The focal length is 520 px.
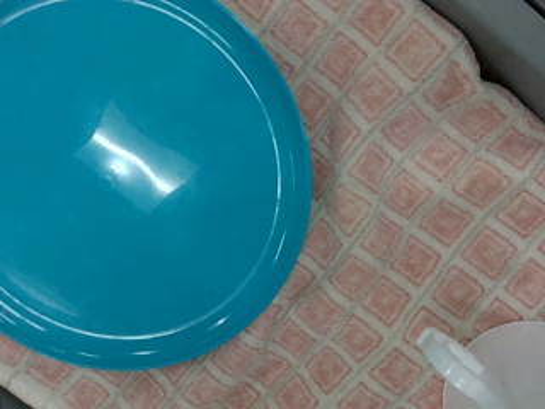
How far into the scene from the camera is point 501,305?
230mm

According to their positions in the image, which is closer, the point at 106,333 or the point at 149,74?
the point at 149,74

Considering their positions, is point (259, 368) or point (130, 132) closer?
point (130, 132)

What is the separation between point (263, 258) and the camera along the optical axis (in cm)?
22.8

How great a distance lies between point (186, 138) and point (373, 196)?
0.083 m

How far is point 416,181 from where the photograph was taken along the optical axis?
0.225m

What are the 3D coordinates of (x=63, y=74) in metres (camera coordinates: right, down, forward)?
(-0.091, -0.054, 0.219)

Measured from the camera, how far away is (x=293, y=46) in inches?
8.44

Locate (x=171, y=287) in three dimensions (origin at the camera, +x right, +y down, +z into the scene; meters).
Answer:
(-0.050, 0.038, 0.235)

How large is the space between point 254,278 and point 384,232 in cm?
6.0

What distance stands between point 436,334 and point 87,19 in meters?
0.190

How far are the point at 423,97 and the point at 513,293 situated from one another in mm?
95

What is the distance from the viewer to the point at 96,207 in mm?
230

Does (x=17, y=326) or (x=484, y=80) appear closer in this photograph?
(x=484, y=80)

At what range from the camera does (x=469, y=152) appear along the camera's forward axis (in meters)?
0.221

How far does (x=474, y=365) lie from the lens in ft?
0.658

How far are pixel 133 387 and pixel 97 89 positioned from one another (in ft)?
0.458

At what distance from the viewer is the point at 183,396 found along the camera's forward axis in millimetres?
247

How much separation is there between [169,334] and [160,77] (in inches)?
4.50

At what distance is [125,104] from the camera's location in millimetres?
220

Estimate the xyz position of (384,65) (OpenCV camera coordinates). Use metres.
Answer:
(0.041, -0.055, 0.208)
